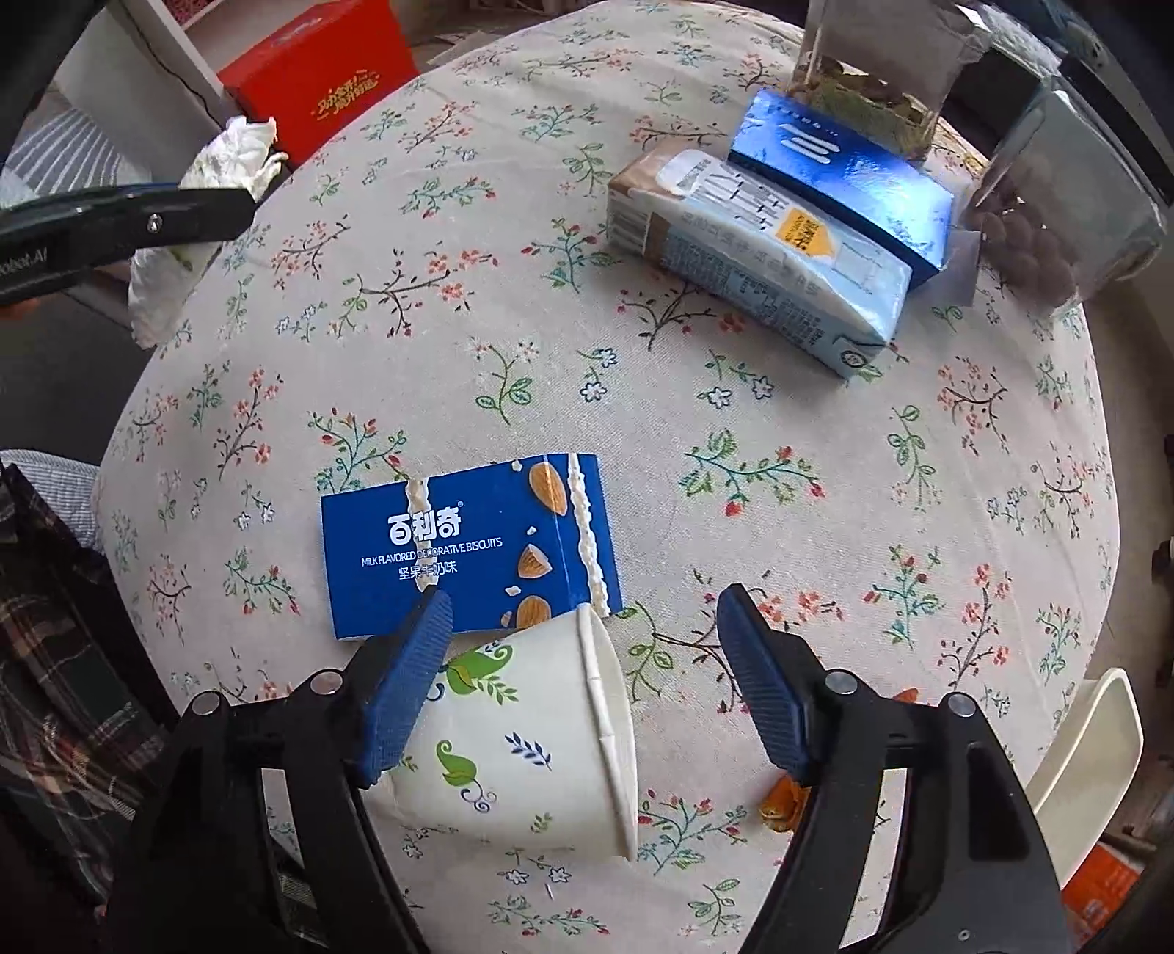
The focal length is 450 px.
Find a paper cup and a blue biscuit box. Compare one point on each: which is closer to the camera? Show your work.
Paper cup: at (519, 750), depth ≈ 9.4 cm
Blue biscuit box: at (515, 538), depth ≈ 14.4 cm
Compare the depths: 9.4 < 14.4
Closer: paper cup
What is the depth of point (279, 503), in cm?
17.0
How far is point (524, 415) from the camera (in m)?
0.169
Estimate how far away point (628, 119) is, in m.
0.193
